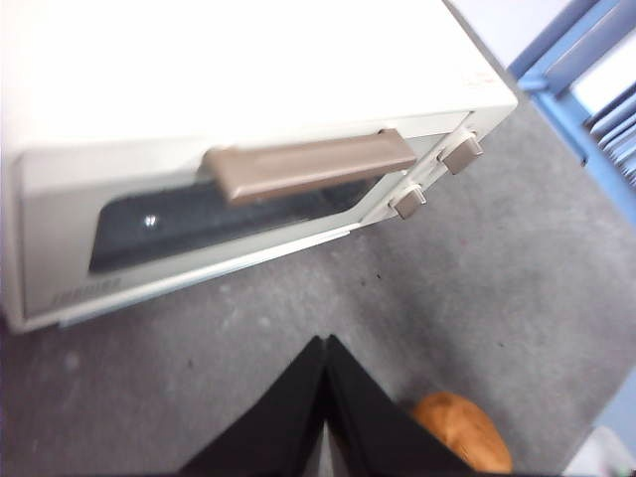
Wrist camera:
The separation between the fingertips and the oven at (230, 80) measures 150 millimetres.
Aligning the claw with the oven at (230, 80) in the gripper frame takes 47 millimetres to the left and 66 millimetres up.
